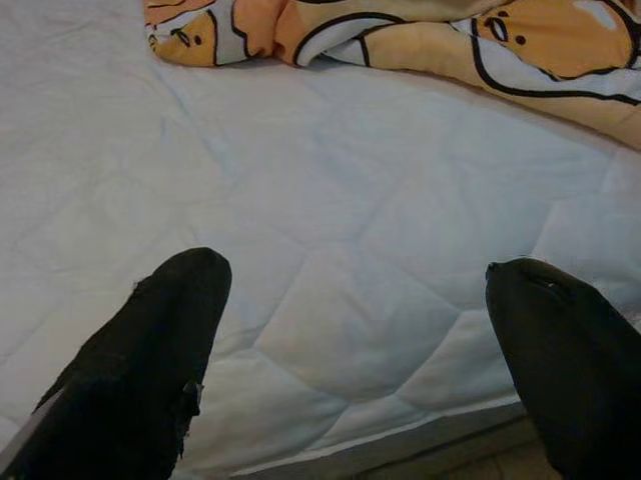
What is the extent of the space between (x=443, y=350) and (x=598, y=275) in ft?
0.414

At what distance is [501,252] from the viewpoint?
0.294 meters

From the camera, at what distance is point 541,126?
0.332 meters

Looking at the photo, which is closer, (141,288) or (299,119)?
(141,288)

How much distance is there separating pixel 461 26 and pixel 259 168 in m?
0.243

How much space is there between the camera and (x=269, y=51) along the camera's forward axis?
0.436m

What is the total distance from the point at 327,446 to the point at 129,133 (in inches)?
13.95

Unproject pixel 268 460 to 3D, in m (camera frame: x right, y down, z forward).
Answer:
(-0.045, 0.174, 0.319)

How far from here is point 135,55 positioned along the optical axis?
0.513m

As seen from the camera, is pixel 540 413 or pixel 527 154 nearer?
pixel 540 413

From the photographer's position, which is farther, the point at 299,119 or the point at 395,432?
the point at 299,119

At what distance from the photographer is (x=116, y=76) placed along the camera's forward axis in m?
0.492

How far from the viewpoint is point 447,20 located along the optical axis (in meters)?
0.403

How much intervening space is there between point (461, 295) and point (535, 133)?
0.494ft

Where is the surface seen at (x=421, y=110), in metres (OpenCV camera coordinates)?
(0.085, -0.115, 0.362)

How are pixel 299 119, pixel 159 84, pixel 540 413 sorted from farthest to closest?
pixel 159 84, pixel 299 119, pixel 540 413

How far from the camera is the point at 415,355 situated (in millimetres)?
298

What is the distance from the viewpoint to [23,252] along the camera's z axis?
0.340 meters

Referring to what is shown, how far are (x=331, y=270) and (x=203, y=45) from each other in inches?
12.96

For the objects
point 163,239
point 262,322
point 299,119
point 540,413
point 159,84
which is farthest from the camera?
point 159,84

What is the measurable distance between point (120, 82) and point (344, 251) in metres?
0.369

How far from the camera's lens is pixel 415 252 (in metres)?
0.297

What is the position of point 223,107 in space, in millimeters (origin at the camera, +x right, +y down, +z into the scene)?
(-105, -136, 417)
